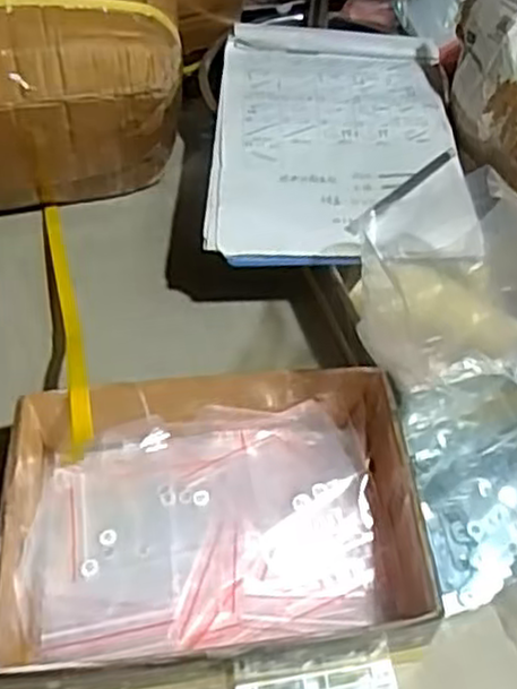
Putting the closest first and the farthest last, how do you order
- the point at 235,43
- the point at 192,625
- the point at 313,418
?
the point at 192,625 < the point at 313,418 < the point at 235,43

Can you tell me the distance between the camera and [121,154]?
69.5cm

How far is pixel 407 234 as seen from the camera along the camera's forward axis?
63.1 cm

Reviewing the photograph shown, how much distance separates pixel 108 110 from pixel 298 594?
0.384 metres

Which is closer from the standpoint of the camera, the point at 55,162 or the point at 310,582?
the point at 310,582

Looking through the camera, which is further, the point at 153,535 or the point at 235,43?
the point at 235,43

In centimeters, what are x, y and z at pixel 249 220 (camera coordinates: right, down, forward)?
(-0.6, -10.0, 63.8)

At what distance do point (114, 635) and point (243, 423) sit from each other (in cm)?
15.9

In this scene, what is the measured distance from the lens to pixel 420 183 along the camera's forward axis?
2.169 ft

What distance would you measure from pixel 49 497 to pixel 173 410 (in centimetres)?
10.0

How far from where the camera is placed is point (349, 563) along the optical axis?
21.28 inches

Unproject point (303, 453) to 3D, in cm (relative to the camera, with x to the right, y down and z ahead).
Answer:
(3.4, 7.4, 58.5)

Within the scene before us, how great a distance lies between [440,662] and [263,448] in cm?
17.7

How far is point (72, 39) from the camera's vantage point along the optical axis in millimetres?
606

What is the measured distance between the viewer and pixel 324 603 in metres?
0.527

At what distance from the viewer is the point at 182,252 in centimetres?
69.7

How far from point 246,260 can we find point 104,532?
0.700ft

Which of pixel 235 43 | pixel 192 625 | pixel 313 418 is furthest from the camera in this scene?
pixel 235 43

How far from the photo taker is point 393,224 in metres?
0.637

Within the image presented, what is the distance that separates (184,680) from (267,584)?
7.0 cm

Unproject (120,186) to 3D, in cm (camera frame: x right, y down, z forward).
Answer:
(-12.5, -14.7, 74.3)

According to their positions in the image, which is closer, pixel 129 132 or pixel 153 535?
pixel 153 535

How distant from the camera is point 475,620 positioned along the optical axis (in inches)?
21.14
